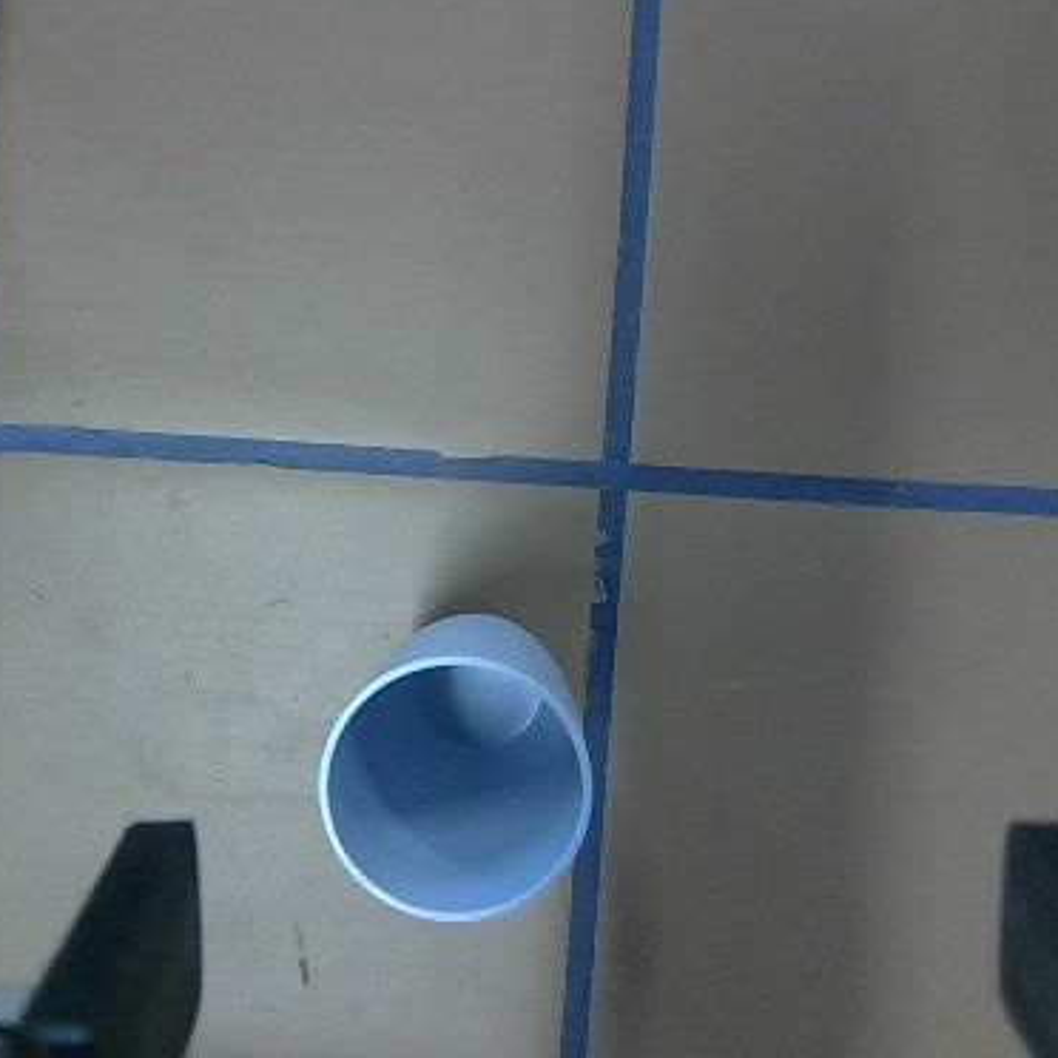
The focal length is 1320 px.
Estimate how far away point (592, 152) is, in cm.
47.0
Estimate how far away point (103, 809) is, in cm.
49.5
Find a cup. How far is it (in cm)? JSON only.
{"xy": [459, 775], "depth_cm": 46.9}
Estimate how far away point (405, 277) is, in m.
0.48
